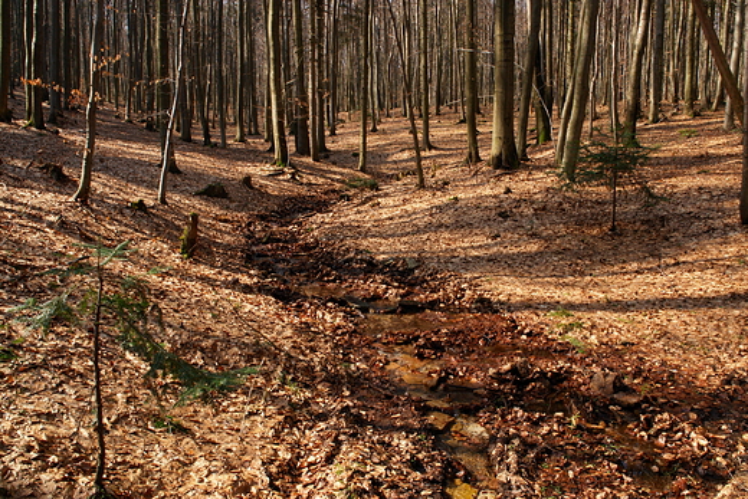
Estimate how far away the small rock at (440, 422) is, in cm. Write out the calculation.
Edge pixels: (428, 413), (451, 424)
Real size ≈ 28.2 cm
Size in pixels = √((451 - 428)² + (424 - 413)²) = 25 px
Focal length ≈ 490 px
Distance from the camera = focal length · real size / size in pixels = 490 · 28.2 / 25 = 552.7 cm
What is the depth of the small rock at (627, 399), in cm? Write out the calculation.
Edge pixels: (611, 396), (642, 400)
Real size ≈ 35.7 cm
Size in pixels = √((642 - 611)² + (400 - 396)²) = 31 px
Distance from the camera = focal length · real size / size in pixels = 490 · 35.7 / 31 = 564.3 cm
